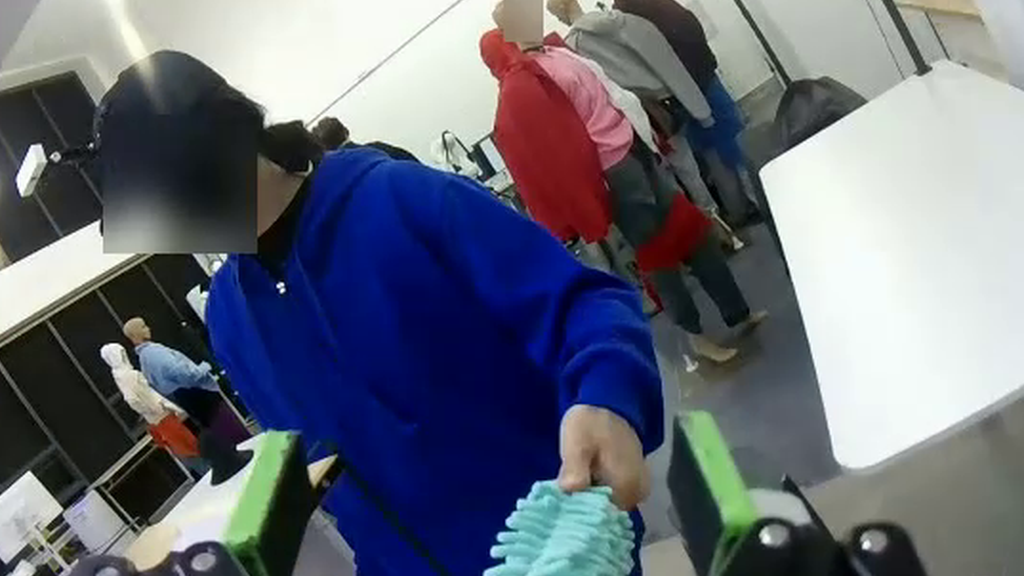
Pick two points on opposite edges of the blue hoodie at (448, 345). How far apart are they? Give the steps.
Real size ≈ 35.0 cm
Opposite edges: (349, 466), (543, 231)
Size in the image = √((543 − 349)² + (466 − 231)²) = 305 px
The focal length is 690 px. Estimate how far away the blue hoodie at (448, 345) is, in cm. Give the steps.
Distance from the camera = focal length × real size ÷ size in the image = 690 × 35.0 ÷ 305 = 79.2 cm
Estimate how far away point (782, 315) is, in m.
2.482
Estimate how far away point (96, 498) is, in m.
4.869
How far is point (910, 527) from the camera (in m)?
1.253
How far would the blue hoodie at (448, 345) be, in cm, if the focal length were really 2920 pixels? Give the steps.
Distance from the camera = focal length × real size ÷ size in the image = 2920 × 35.0 ÷ 305 = 335.1 cm
